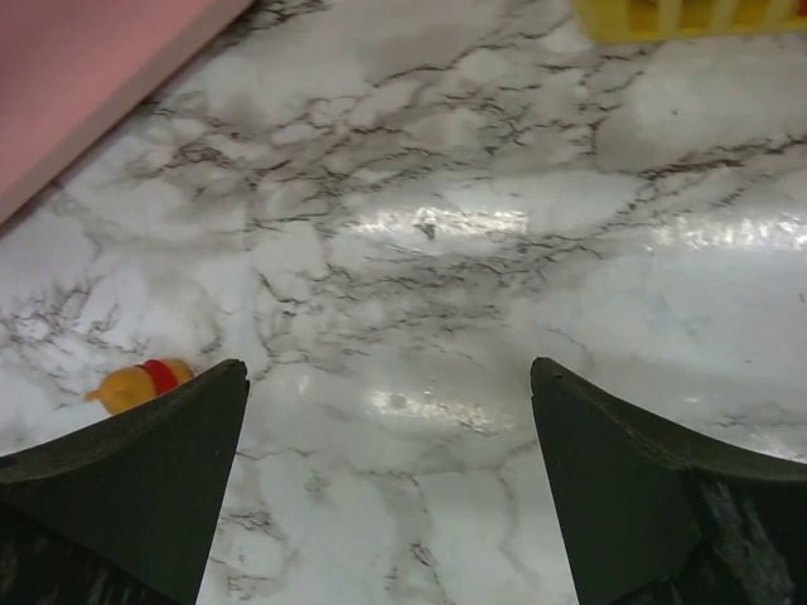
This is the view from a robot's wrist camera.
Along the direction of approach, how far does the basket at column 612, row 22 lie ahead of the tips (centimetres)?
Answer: Approx. 9.8 centimeters
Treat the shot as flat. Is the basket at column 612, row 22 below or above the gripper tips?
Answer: Above
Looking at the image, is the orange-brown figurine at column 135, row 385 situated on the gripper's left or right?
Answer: Left
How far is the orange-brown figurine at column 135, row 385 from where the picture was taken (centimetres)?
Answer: Approx. 24.3 centimeters
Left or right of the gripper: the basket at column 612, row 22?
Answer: Right
